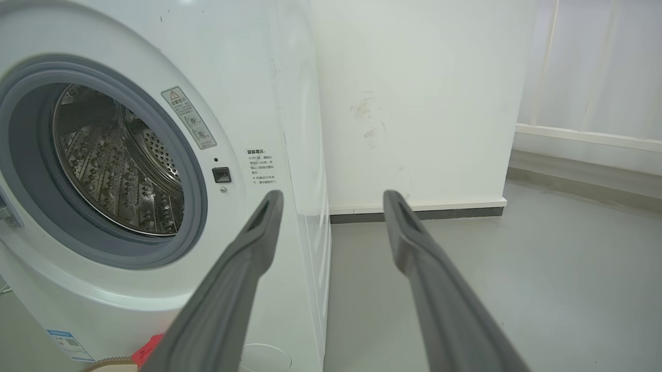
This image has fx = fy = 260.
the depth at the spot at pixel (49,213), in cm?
42.3
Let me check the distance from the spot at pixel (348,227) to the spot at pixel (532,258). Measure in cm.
63.8
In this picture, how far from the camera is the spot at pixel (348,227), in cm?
106.3
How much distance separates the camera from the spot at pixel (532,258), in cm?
81.3
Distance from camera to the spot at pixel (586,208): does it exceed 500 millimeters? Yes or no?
Yes.
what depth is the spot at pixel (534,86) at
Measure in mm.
1342
